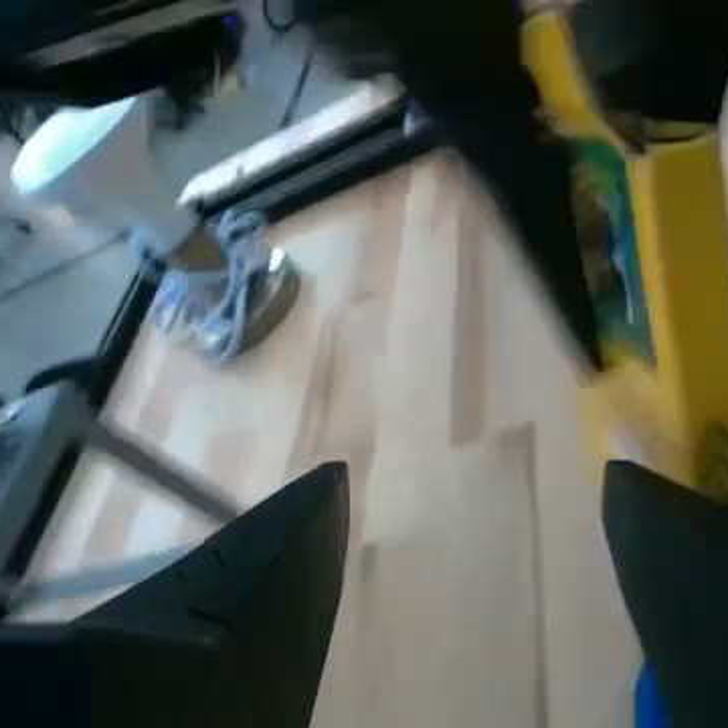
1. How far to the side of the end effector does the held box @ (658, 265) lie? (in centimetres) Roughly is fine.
right 2 centimeters
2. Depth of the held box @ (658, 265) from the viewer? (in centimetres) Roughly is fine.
8 centimeters
